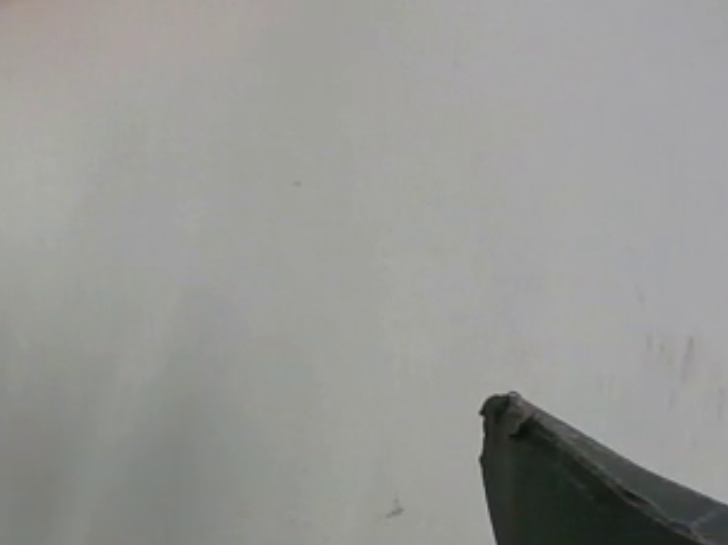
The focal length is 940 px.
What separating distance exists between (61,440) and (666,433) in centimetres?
21.9

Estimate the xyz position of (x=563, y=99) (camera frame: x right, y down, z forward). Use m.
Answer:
(0.080, -0.070, 0.400)

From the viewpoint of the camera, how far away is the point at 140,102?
288 mm

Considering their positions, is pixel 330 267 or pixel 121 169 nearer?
pixel 121 169

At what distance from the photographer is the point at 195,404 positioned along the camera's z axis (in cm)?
25.5

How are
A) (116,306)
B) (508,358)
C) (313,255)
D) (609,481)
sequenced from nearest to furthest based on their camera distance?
(609,481) → (116,306) → (313,255) → (508,358)

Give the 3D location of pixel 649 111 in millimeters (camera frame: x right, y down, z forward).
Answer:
(122, -69, 429)

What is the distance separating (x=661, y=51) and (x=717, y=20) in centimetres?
5.8

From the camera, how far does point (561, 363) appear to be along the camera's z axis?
0.335 metres

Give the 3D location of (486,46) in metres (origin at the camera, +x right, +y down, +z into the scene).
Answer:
(0.048, -0.090, 0.389)

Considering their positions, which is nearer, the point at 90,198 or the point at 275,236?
the point at 90,198

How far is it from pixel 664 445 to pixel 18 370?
0.747 feet

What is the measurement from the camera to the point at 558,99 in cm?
39.9

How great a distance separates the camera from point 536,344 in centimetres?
33.3

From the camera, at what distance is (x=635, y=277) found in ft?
1.236

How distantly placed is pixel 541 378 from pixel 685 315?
0.284ft

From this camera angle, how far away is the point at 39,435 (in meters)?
0.227

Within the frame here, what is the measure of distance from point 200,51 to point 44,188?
0.080 meters

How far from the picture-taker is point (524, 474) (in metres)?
0.132

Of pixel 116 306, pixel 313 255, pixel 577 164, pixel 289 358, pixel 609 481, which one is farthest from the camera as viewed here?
pixel 577 164

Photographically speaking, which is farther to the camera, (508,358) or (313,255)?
(508,358)

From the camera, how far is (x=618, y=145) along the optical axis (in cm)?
40.7

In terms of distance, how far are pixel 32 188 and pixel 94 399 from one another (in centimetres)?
6.4
